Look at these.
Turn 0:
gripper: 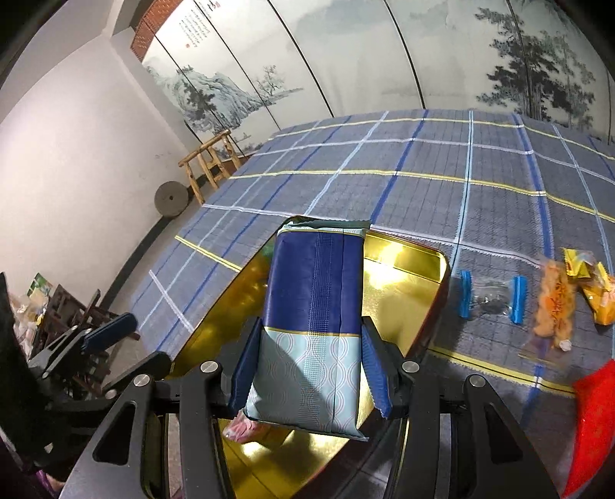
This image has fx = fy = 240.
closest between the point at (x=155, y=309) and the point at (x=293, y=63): point at (x=155, y=309)
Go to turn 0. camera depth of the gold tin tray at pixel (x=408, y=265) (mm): 198
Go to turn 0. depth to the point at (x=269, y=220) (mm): 371
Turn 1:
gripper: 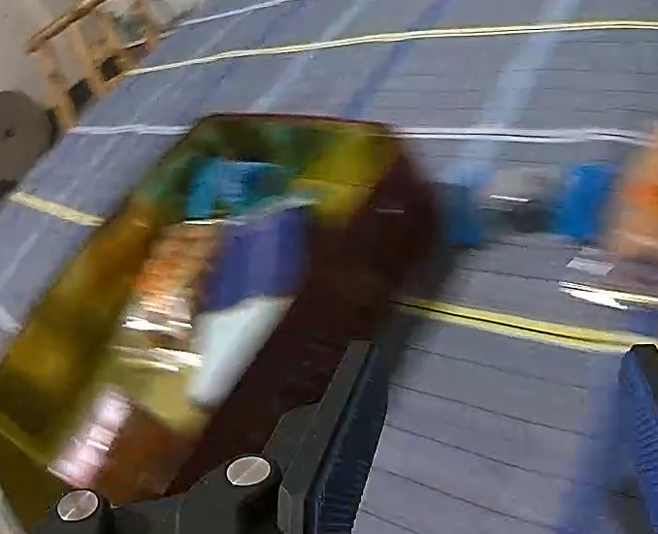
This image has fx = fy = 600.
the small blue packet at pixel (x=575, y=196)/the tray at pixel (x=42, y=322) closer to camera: small blue packet
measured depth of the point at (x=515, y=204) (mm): 244
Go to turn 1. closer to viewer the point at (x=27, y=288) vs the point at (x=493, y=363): point at (x=493, y=363)
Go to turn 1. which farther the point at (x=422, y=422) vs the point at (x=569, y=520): point at (x=422, y=422)
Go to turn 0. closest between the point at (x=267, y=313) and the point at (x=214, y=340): point at (x=267, y=313)
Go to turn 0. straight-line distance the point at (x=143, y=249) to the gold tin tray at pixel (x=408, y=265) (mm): 3297
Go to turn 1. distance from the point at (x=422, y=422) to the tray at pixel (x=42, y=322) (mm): 227
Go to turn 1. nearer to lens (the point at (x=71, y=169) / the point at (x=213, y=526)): point at (x=213, y=526)
